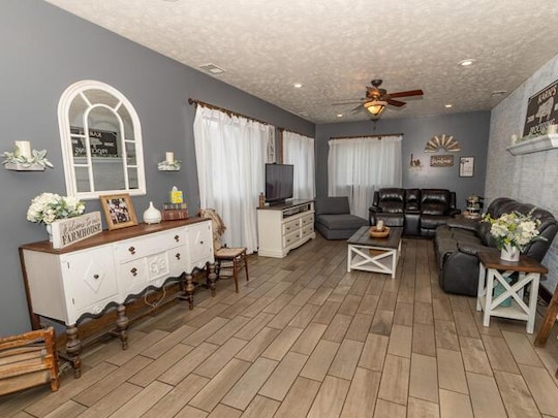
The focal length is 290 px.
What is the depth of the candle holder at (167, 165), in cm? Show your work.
Edge pixels: (157, 166), (181, 165)
Real size ≈ 26.5 cm
Apparent size = √((181 − 157)² + (166 − 165)²) = 24 px
Depth = focal length × real size ÷ apparent size = 290 × 26.5 ÷ 24 = 320.2 cm
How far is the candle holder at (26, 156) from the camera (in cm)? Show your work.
Edge pixels: (1, 164), (53, 164)
Real size ≈ 35.9 cm
Apparent size = 53 − 1 = 52 px
Depth = focal length × real size ÷ apparent size = 290 × 35.9 ÷ 52 = 200.2 cm
